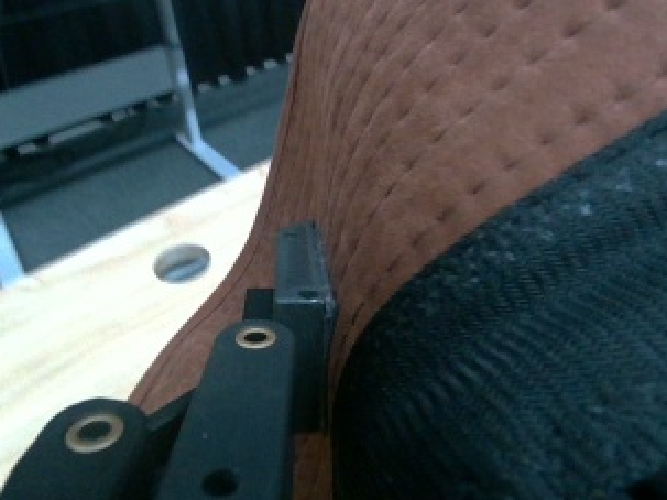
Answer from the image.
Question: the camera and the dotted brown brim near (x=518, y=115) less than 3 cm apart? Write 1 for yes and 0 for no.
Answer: 0

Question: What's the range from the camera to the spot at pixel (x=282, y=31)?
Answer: About 228.9 cm from the camera.

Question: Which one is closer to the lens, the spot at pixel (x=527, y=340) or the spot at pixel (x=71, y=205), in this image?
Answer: That would be the spot at pixel (x=527, y=340).

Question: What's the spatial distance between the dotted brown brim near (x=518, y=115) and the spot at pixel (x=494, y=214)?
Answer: approx 1.5 cm

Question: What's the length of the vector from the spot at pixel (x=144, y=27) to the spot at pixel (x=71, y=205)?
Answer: Close to 76.7 cm.

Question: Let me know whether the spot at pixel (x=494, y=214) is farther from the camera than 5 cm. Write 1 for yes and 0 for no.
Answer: 1

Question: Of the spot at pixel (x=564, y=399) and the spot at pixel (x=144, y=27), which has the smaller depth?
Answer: The spot at pixel (x=564, y=399), I think.

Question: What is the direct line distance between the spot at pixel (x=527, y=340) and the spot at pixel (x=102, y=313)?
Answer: It comes to 37.3 cm.

